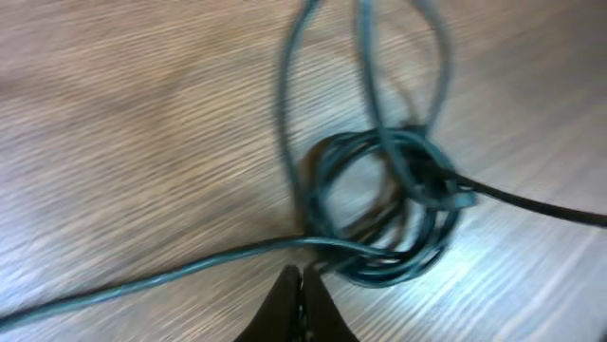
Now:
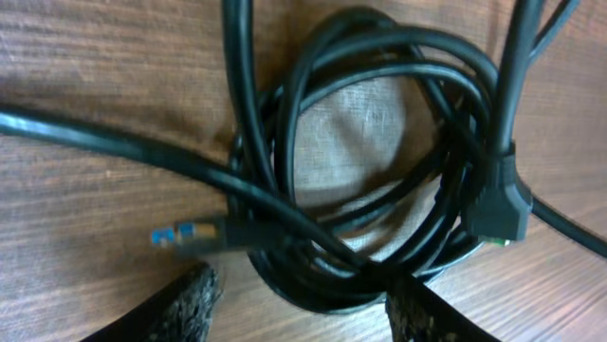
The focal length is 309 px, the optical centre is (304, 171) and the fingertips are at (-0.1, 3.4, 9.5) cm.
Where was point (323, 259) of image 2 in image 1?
[375, 260]
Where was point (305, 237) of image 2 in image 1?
[357, 253]
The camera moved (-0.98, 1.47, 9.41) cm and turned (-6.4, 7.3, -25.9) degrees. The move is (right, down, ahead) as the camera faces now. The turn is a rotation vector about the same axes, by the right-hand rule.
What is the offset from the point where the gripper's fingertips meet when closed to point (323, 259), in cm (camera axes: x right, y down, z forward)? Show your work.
Match in image 1: (375, 260)
Lens distortion: small
Corrected for the turn = (375, 260) rotated by (6.4, -7.3, 25.9) degrees = (298, 236)
Shift in x = 298 - 323 = -25 px
Pixels from centre = 298 - 304 = -6 px
Depth = (focal length * move right - pixels from centre * move ahead) / shift = (309 * (-0.98) - (-6) * 9.41) / (-25) = (-302.82 - (-56.46)) / (-25) = -246.36 / (-25) = 9.9 cm
Right of the camera = (x - centre x) * depth / focal length = (323 - 304) * 9.9 / 309 = 0.6 cm
Down from the camera = (y - centre y) * depth / focal length = (259 - 171) * 9.9 / 309 = 2.8 cm
Offset = (right, down, depth) - fingertips = (0.6, 2.8, 9.9) - (-0.1, 3.4, 9.5) = (0.7, -0.6, 0.4) cm
Would closing now pinch that exact spot? maybe
